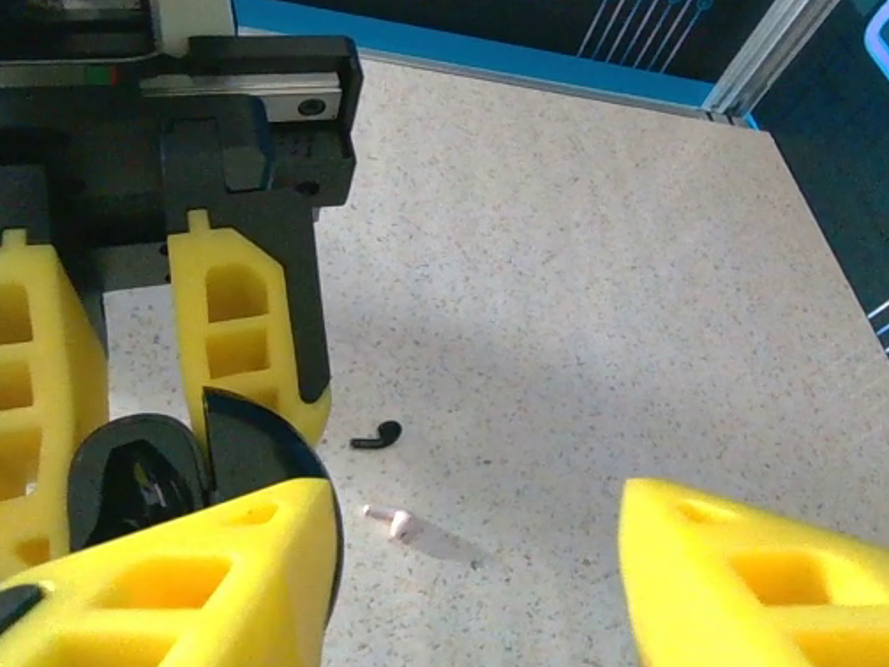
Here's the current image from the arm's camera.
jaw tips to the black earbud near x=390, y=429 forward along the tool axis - 27 cm.
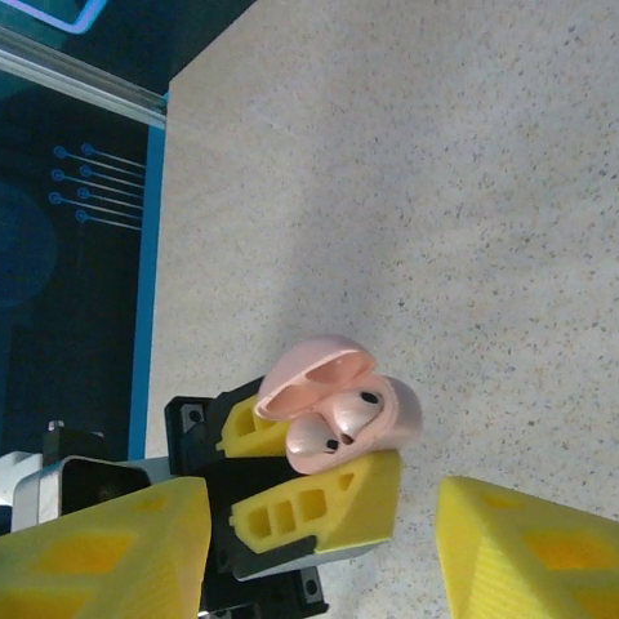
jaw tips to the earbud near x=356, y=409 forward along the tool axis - 6 cm.
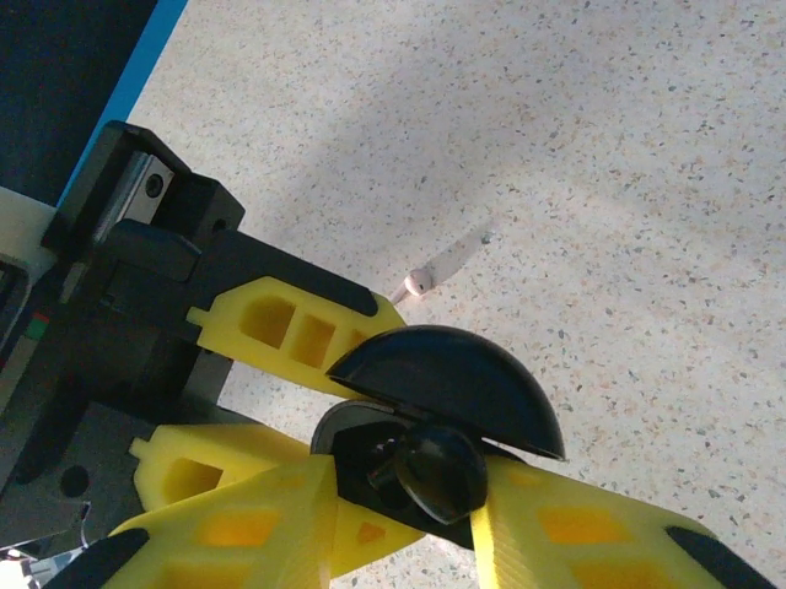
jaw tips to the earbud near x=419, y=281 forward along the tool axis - 20 cm.
